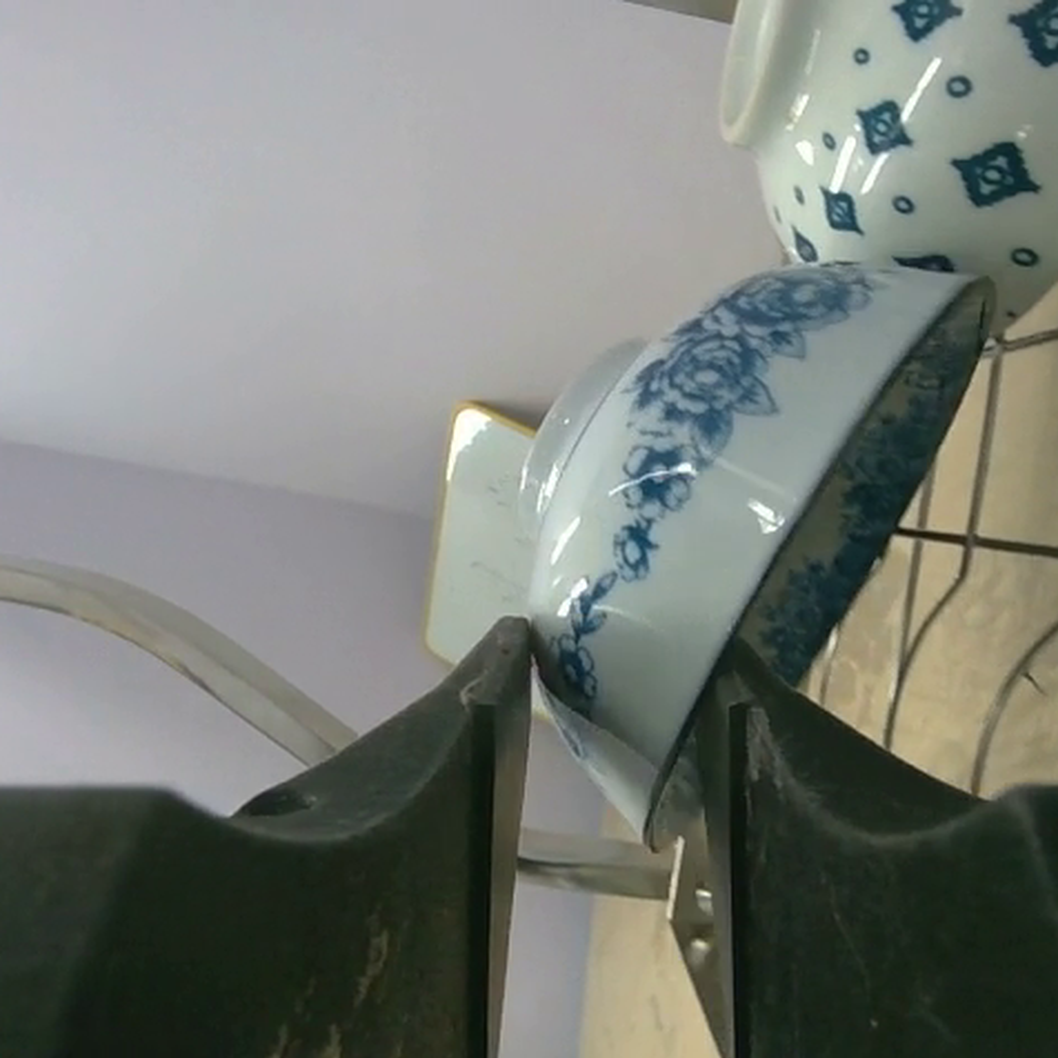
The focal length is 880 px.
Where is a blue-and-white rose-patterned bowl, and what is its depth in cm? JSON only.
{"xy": [736, 483], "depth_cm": 11.6}
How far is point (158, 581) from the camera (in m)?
0.902
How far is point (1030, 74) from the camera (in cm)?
14.3
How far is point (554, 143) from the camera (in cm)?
49.7
